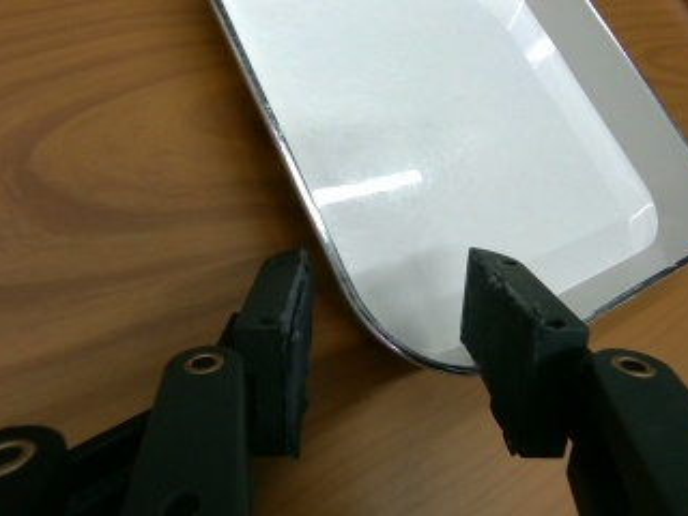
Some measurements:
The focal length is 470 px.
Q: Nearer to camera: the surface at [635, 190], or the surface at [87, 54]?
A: It's the surface at [87, 54].
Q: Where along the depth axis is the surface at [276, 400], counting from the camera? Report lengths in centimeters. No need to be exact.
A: About 7cm.
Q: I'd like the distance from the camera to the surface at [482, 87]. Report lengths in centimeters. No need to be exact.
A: Roughly 17cm from the viewpoint.
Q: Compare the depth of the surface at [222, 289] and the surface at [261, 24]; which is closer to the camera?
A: The surface at [222, 289] is in front.
